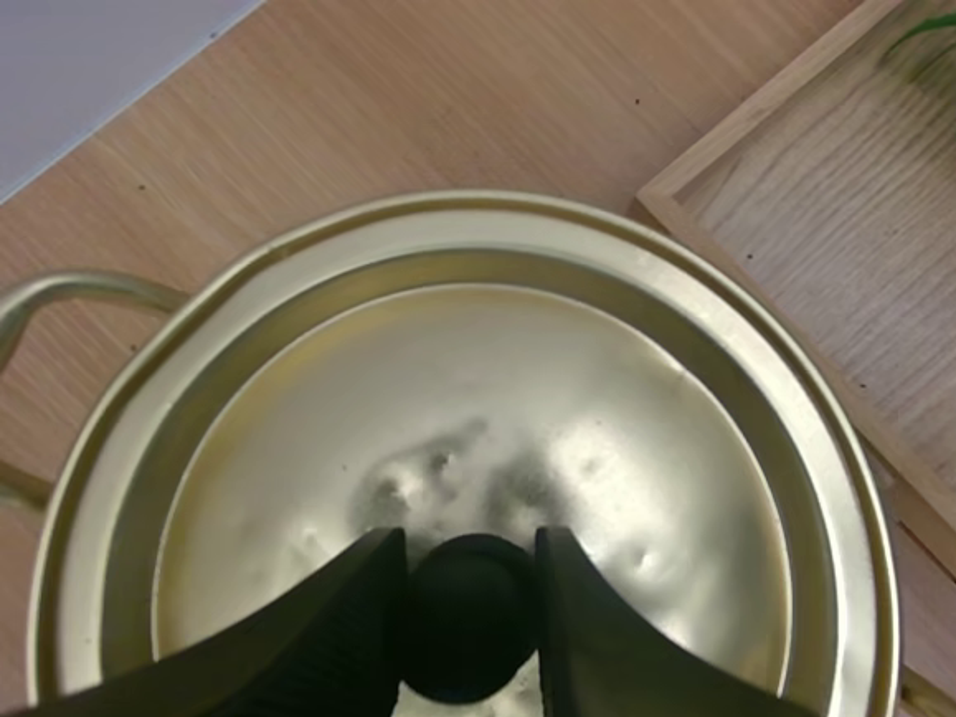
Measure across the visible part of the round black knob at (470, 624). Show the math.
Actual size ≈ 2.9 cm
Opposite edges: (470, 534), (470, 702)
Size in pixels = 702 − 534 = 168 px
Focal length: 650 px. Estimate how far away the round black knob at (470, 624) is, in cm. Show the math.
Depth = focal length × actual size / size in pixels = 650 × 2.9 / 168 = 11.2 cm
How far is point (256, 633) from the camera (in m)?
0.08
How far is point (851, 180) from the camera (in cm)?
21.0
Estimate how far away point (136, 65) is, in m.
0.22
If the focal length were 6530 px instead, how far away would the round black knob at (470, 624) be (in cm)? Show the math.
Depth = focal length × actual size / size in pixels = 6530 × 2.9 / 168 = 112.7 cm
